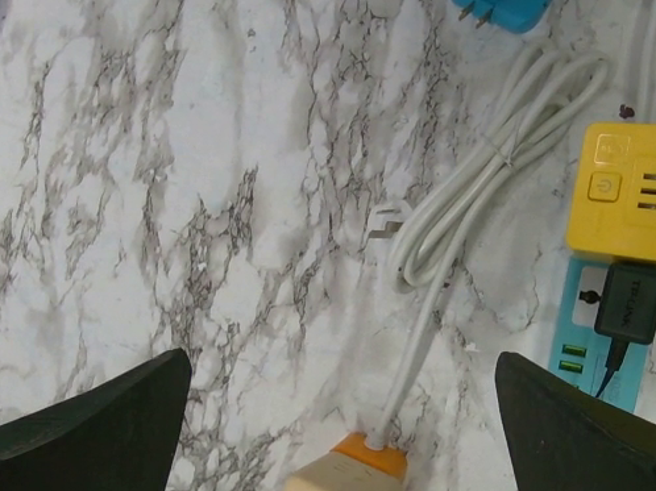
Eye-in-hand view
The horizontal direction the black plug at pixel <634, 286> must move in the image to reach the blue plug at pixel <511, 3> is left.
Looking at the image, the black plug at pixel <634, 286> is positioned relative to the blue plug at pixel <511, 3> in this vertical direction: down.
